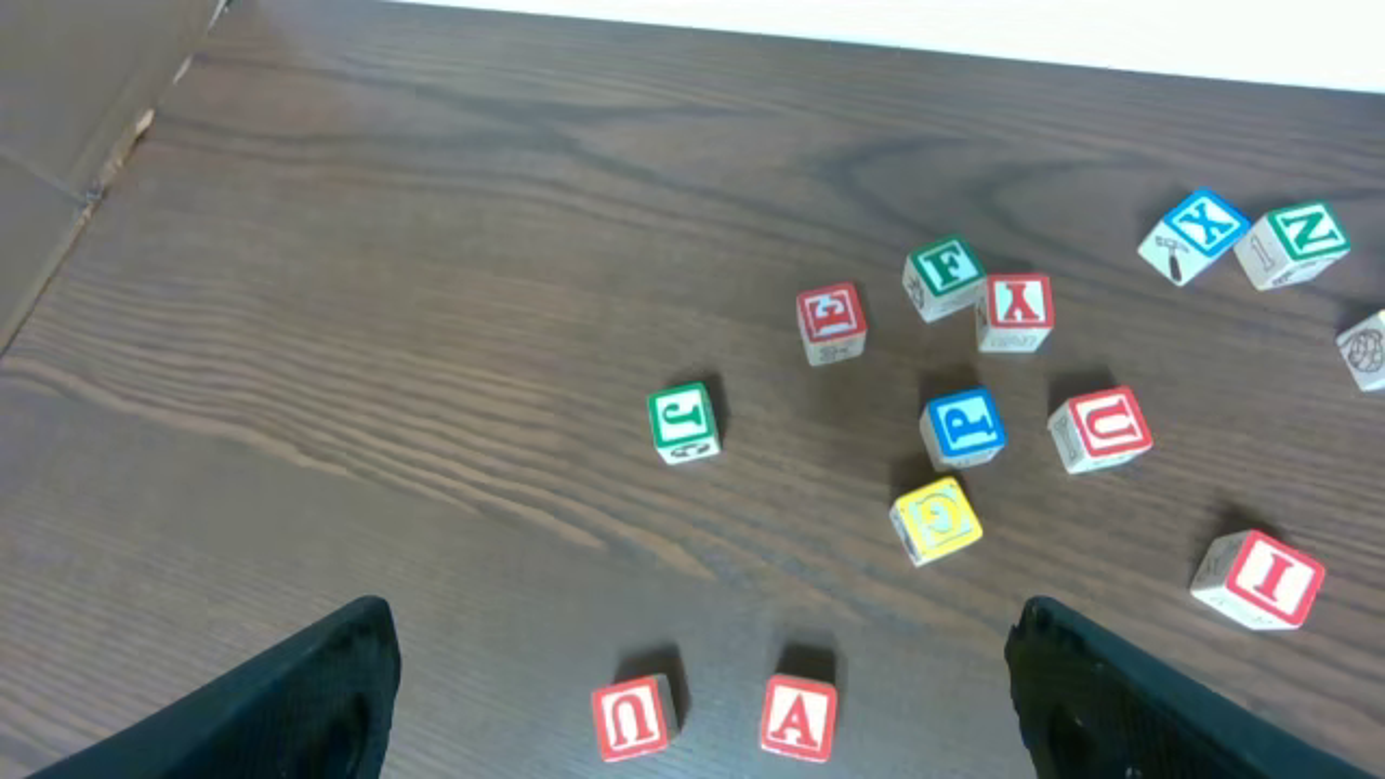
Input: Is a gripper opening of 20 mm too small to fit around the picture block @ (829, 306)?
A. Yes
B. No
Output: A
Input: hey, in this photo is the cube @ (1295, 241) on the left or right side of the picture block @ (829, 306)?
A. right
B. left
Output: A
